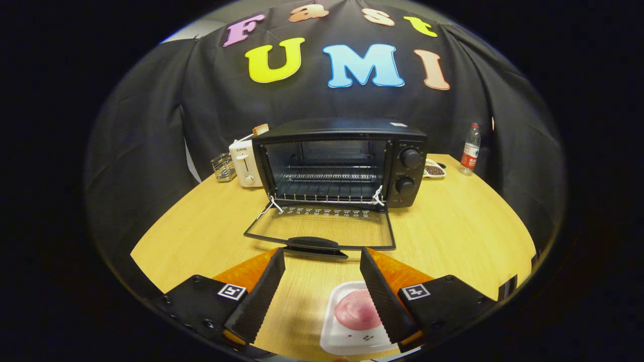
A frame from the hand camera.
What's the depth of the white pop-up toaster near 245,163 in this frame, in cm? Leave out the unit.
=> 41.9
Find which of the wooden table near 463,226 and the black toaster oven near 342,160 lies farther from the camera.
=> black toaster oven
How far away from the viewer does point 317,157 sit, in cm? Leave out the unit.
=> 52.2
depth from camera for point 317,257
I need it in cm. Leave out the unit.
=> 25.2
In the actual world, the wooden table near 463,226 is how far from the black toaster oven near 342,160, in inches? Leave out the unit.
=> 15.9
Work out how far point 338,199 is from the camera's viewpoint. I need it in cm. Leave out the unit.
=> 33.7
